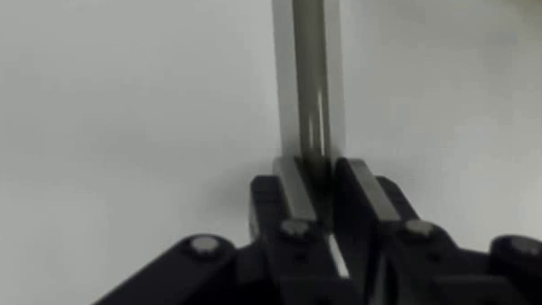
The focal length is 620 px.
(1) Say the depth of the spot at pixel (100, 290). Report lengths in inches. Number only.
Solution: 6.8
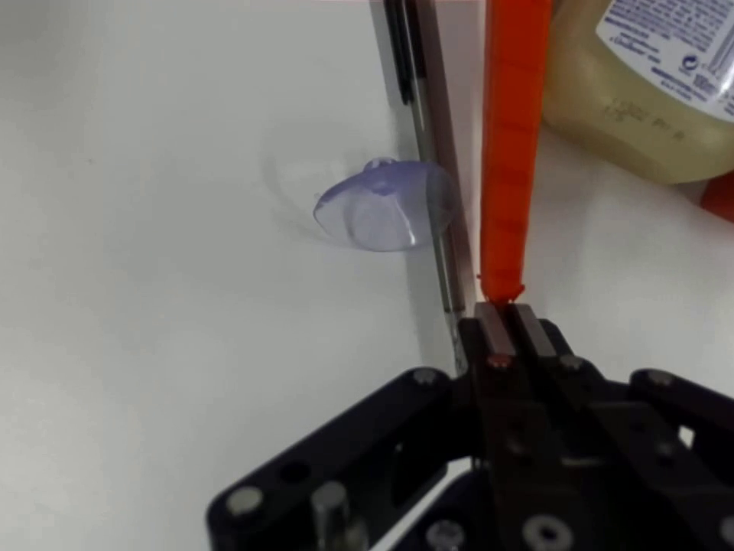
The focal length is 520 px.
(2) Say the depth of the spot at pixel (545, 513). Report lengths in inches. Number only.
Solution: 2.8
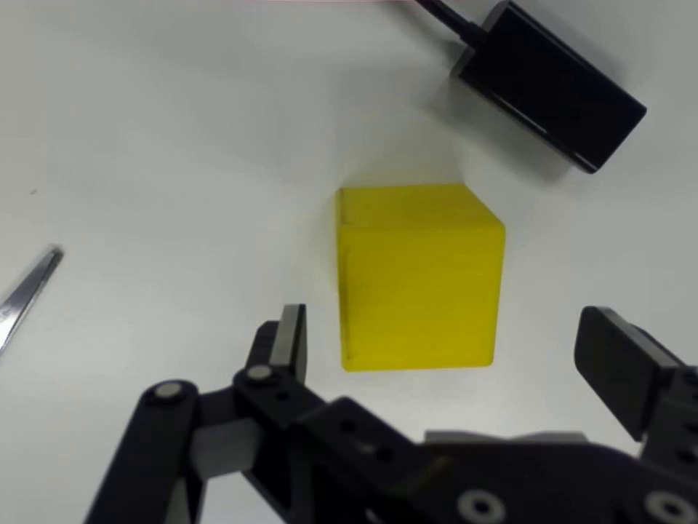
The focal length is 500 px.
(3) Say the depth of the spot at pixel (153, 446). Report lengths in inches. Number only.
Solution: 3.5
